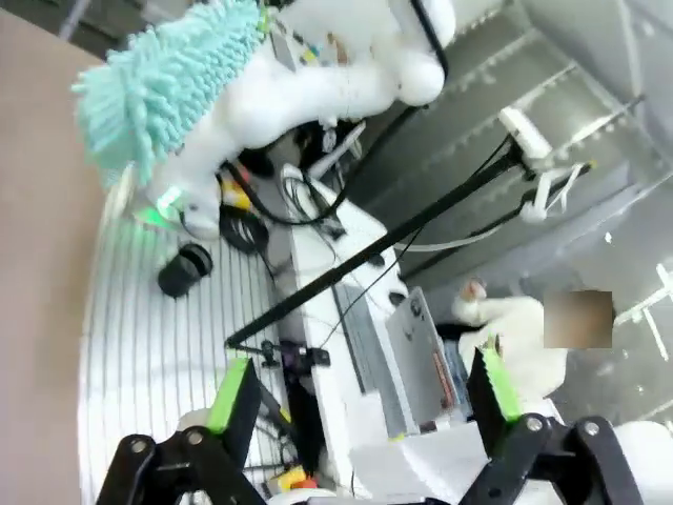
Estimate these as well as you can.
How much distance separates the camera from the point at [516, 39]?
266.5 centimeters
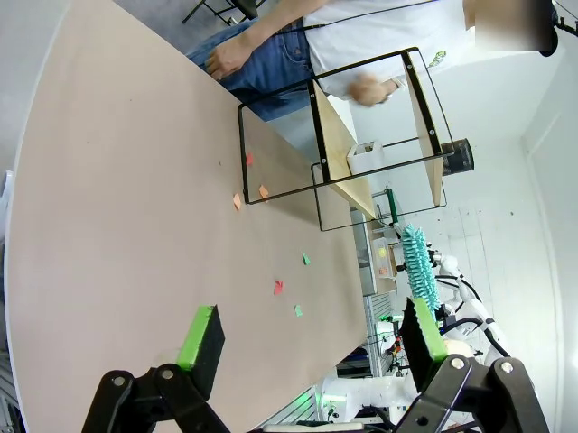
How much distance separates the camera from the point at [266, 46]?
75.8 centimeters
